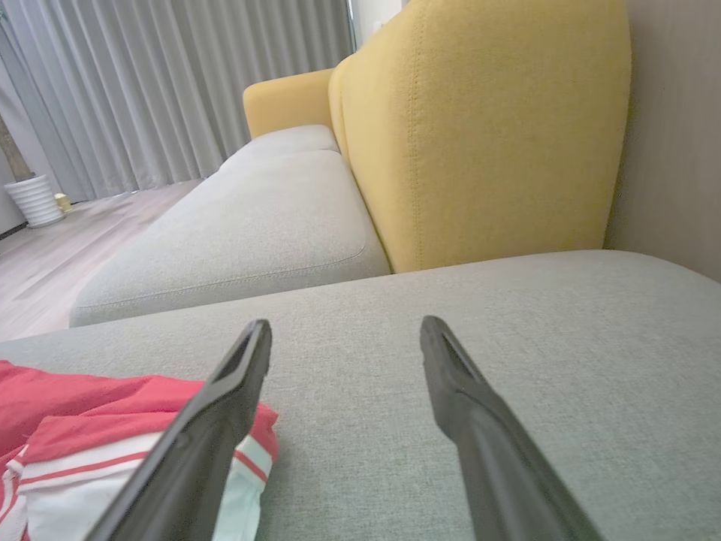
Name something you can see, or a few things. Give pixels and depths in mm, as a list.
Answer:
- potted plant (34,200): 2806 mm
- yellow backrest (482,127): 472 mm

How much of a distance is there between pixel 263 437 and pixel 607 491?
7.03 inches

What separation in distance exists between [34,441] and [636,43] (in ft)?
2.360

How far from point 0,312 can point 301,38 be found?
3.031 meters

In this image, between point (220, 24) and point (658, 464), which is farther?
point (220, 24)

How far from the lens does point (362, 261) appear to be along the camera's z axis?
2.021ft

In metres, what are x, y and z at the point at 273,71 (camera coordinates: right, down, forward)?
(-0.775, -1.763, 3.373)

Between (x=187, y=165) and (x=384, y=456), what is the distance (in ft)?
12.908

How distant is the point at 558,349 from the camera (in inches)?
10.93

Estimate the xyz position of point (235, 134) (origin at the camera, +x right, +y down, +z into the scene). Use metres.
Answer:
(-1.185, -1.286, 3.533)

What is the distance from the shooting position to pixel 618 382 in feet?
0.799

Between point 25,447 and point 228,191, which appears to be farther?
point 228,191

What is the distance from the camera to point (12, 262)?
208.1 centimetres

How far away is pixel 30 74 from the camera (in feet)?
10.266

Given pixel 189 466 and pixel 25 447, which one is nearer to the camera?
pixel 189 466

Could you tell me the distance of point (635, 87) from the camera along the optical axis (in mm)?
494

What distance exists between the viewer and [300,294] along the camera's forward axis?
42.3 cm

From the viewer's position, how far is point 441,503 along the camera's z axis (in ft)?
0.600
